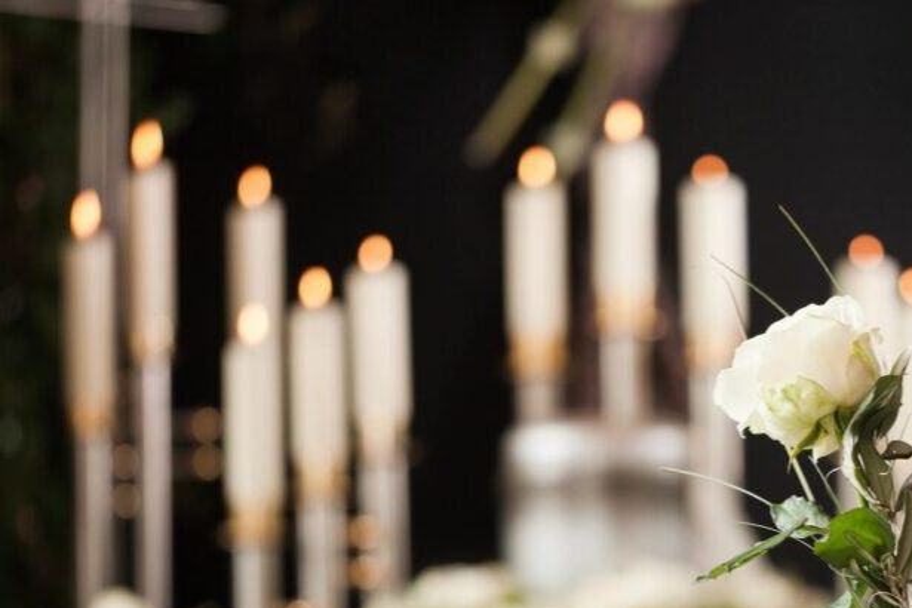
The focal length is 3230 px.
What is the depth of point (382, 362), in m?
3.655
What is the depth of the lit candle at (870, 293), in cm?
354.4
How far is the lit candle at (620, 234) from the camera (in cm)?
355.8
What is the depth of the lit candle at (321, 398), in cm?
364.6
